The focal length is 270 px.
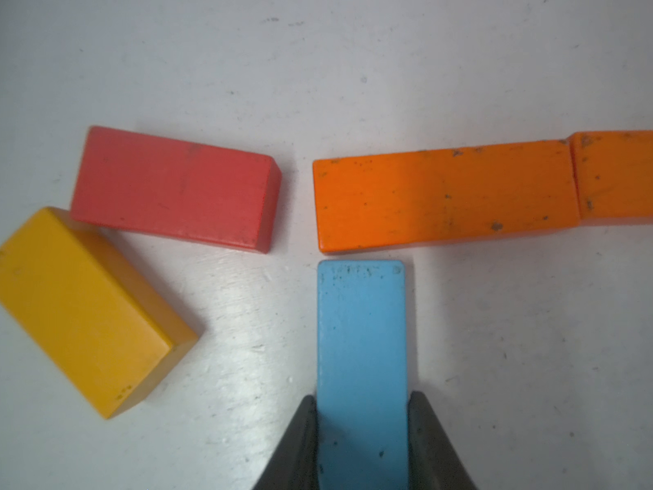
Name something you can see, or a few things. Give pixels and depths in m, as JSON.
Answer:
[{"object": "yellow block", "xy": [79, 305], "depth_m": 0.089}, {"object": "red block", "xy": [175, 189], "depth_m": 0.094}, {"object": "blue block", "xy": [361, 330], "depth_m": 0.083}]

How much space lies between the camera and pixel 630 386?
9.1 centimetres

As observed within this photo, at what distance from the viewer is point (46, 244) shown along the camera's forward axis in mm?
93

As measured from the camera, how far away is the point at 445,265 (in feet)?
0.33

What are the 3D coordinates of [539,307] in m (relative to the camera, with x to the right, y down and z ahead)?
(0.080, 0.022, 0.097)

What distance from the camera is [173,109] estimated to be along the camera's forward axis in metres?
0.11

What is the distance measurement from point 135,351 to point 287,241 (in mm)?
56

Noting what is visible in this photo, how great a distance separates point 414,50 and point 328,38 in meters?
0.04

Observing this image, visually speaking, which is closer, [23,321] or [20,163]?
[23,321]

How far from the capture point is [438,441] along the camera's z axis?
6.8 centimetres

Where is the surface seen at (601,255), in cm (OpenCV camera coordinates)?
(10.5, 0.3, 9.8)

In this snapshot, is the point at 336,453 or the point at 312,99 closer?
the point at 336,453

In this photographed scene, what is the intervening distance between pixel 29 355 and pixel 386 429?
12.5 centimetres

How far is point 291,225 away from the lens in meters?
0.10

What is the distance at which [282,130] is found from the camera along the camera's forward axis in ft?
0.35

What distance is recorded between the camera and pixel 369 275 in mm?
86

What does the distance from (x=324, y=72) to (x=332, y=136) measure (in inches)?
0.98
